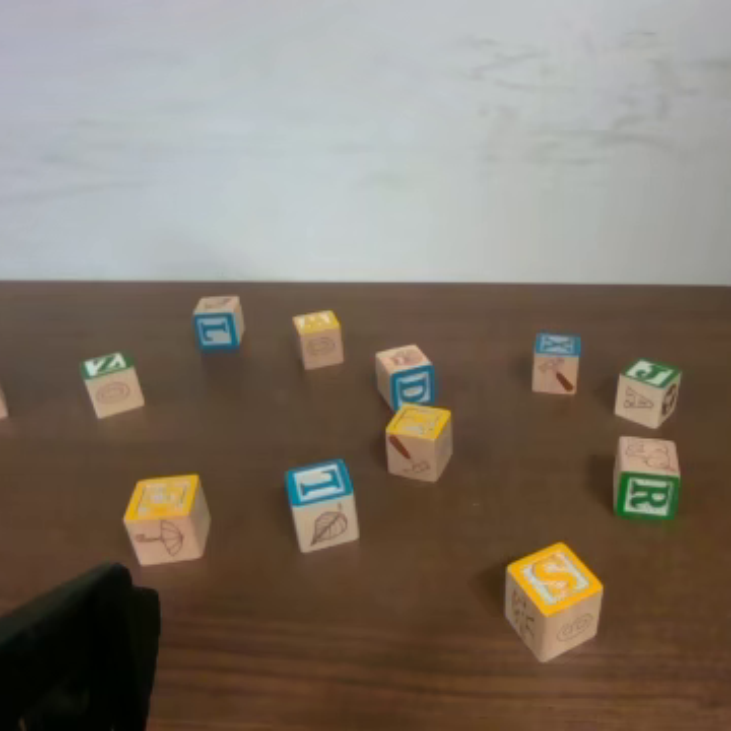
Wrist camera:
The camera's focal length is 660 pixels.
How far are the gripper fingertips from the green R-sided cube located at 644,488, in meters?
approx 0.261 meters

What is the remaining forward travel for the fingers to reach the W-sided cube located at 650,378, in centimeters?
Approximately 29.8 centimeters.

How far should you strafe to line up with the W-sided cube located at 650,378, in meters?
Approximately 0.116 meters to the right.

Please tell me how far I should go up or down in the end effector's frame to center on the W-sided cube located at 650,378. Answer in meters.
The gripper's vertical error to the W-sided cube located at 650,378, expressed in its own frame, is 0.108 meters down.

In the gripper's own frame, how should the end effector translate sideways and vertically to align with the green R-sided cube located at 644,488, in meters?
Move 0.092 meters to the right and 0.127 meters down.

